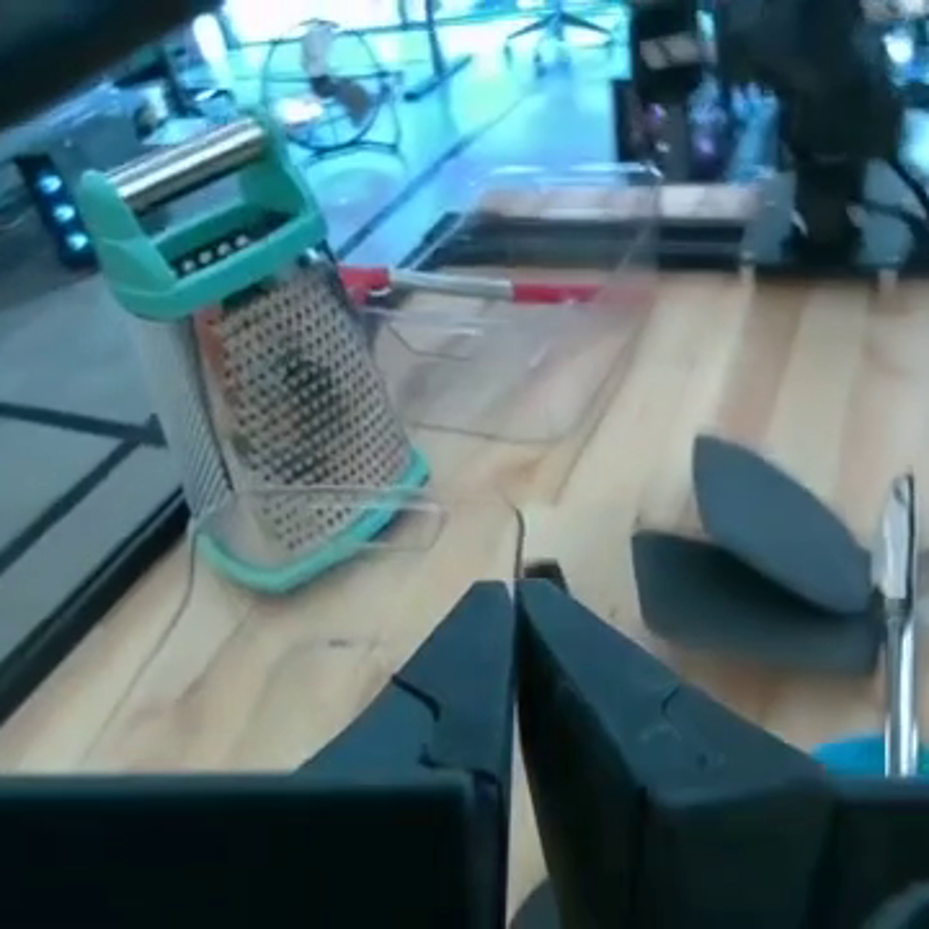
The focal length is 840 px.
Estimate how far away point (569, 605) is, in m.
0.09
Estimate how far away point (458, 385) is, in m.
0.67
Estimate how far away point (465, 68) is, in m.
4.46
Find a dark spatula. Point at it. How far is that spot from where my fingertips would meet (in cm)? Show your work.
Where the fingertips would meet: at (516, 619), depth ≈ 11.0 cm
Dark spatula: at (770, 519), depth ≈ 43.1 cm
Forward = object depth − fingertip depth = 43.1 − 11.0 = 32.1 cm
Right of the fingertips ≈ 16.1 cm
Down from the fingertips ≈ 0.5 cm
Straight-line distance = √(forward² + right² + down²) = √(32.1² + 16.1² + 0.5²) = 35.9 cm
